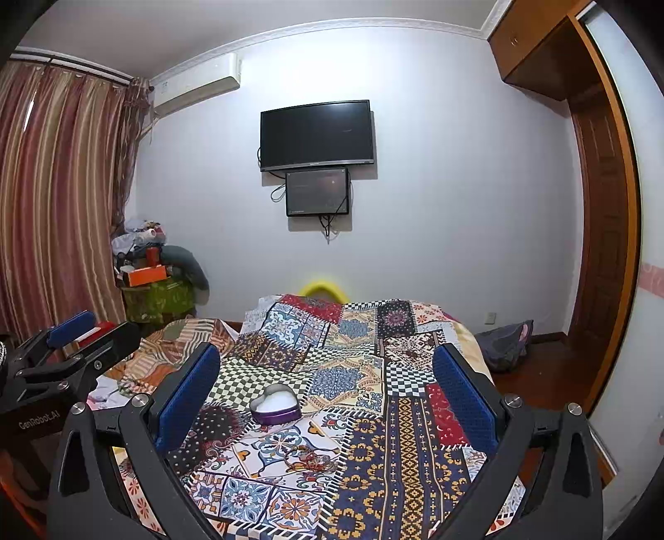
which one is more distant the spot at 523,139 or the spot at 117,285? spot at 117,285
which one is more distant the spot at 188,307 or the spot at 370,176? spot at 188,307
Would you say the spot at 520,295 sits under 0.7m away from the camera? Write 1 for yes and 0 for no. 0
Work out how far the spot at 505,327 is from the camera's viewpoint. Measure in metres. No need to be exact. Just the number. 1.4
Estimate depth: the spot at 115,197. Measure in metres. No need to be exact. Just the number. 1.6
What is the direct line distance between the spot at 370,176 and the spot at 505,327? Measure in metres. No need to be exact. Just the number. 1.4
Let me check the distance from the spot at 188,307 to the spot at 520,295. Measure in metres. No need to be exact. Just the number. 2.5
